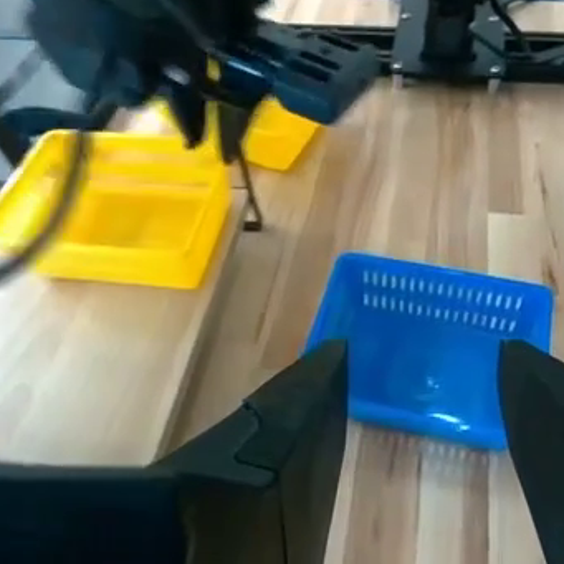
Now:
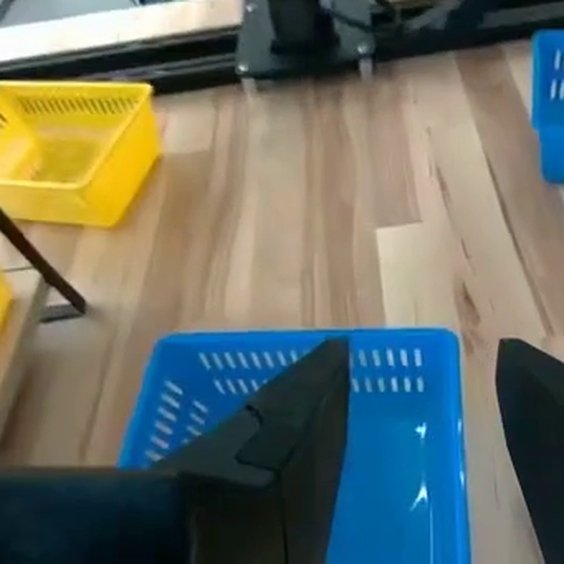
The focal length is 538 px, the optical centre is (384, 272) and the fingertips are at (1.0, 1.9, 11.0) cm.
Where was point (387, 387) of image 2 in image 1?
[487, 323]
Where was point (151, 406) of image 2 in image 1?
[332, 299]
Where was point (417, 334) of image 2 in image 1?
[521, 286]
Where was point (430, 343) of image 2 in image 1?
[531, 294]
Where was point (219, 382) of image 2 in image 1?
[367, 296]
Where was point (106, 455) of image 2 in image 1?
[281, 335]
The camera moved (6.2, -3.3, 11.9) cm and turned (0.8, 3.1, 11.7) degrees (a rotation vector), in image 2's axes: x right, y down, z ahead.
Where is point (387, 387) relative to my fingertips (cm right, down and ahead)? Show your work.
In image 1: (487, 323)
Lens distortion: small
Corrected for the turn = (487, 323) rotated by (-0.8, -3.1, -11.7) degrees = (466, 311)
Disparity in x = 466 - 387 = 79 px
Pixels from centre = 466 - 384 = 82 px
Depth = (focal length * move right - pixels from centre * move ahead) / disparity = (538 * 6.2 - 82 * 11.9) / 79 = (3335.6 - 975.8) / 79 = 2359.8 / 79 = 29.9 cm
Right of the camera = (x - centre x) * depth / focal length = (387 - 384) * 29.9 / 538 = 0.2 cm
Down from the camera = (y - centre y) * depth / focal length = (387 - 272) * 29.9 / 538 = 6.4 cm
Offset = (right, down, depth) - fingertips = (0.2, 6.4, 29.9) - (1.0, 1.9, 11.0) = (-0.8, 4.5, 18.9) cm
If I closed now, would that point be between the fingertips? no
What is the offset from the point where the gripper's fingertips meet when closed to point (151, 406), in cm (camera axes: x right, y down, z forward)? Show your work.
In image 1: (332, 299)
Lens distortion: small
Corrected for the turn = (332, 299) rotated by (-0.8, -3.1, -11.7) degrees = (310, 320)
Disparity in x = 310 - 151 = 159 px
Pixels from centre = 310 - 384 = -74 px
Depth = (focal length * move right - pixels from centre * move ahead) / disparity = (538 * 6.2 - (-74) * 11.9) / 159 = (3335.6 - (-880.6)) / 159 = 4216.2 / 159 = 26.5 cm
Right of the camera ~ -11.6 cm
Down from the camera ~ 6.7 cm
Offset = (right, down, depth) - fingertips = (-11.6, 6.7, 26.5) - (1.0, 1.9, 11.0) = (-12.6, 4.8, 15.5) cm
If I closed now, would that point be between the fingertips? no
